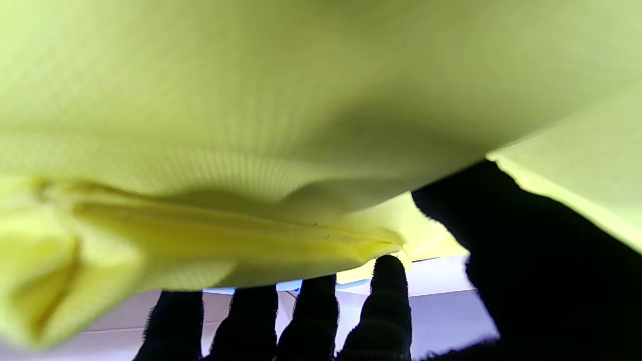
quick check: the spot at pixel (434, 304) or the spot at pixel (441, 269) closer to cam? Closer: the spot at pixel (441, 269)
From the spot at pixel (441, 269), how far is the spot at pixel (434, 304)? The distance is about 54.5 centimeters.
